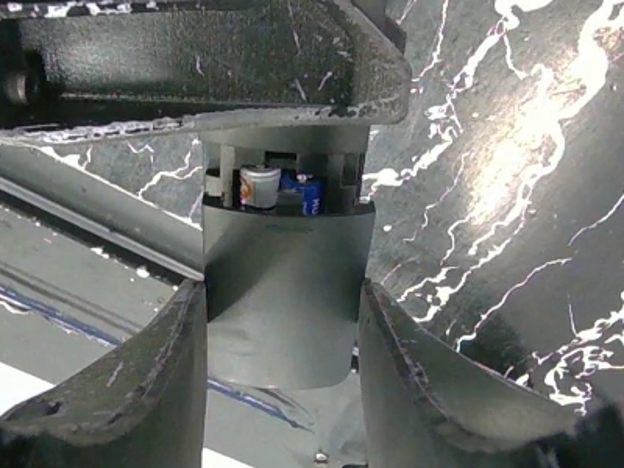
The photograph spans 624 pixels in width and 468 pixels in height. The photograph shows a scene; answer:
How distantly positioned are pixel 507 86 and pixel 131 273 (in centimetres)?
22.5

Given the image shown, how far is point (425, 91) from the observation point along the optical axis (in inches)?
11.11

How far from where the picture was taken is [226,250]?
0.456ft

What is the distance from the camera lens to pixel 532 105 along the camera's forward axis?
11.13 inches

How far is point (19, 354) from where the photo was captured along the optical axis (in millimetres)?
388

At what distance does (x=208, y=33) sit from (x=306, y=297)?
0.063 metres

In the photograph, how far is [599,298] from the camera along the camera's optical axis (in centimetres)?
34.0

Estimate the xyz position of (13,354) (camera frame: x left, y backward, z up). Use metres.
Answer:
(0.193, -0.389, -0.078)

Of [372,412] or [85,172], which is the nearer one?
[372,412]

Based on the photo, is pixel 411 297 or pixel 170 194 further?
pixel 411 297

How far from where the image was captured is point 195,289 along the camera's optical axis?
0.135m

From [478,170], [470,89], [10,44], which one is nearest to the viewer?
[10,44]

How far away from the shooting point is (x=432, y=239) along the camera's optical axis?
32.7cm

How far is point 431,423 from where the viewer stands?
2.69 inches

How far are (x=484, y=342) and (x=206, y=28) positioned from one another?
0.977 ft

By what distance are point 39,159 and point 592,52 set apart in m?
0.275

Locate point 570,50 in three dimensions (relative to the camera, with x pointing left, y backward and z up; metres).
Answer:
(-0.114, -0.268, 0.081)

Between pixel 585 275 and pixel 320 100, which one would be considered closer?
pixel 320 100

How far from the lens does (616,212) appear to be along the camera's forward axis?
1.019ft

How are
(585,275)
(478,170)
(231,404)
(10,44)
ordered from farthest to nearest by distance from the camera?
(231,404)
(585,275)
(478,170)
(10,44)

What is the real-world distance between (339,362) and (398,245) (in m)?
0.179

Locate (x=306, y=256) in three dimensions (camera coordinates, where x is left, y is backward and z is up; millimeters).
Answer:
(1, -137, -5)

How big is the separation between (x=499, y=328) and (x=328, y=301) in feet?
0.786
